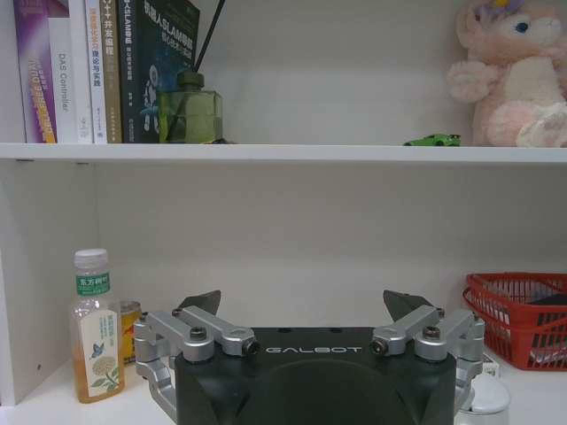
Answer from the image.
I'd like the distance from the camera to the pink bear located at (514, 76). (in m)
0.556 m from the camera.

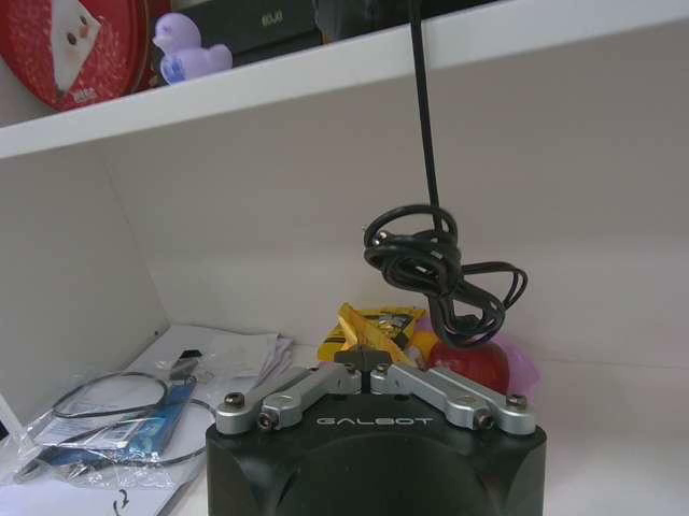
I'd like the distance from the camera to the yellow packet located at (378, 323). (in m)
0.449 m from the camera.

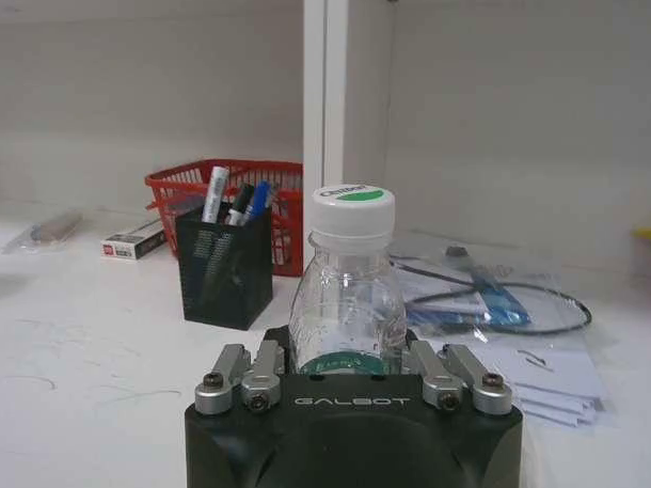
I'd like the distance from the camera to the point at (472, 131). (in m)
0.565 m from the camera.

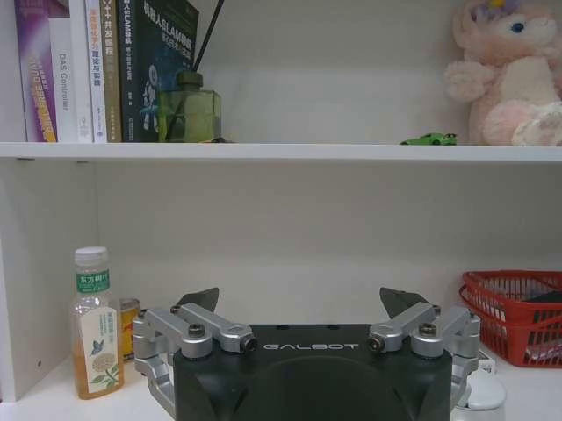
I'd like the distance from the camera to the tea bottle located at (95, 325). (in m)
0.463 m from the camera.

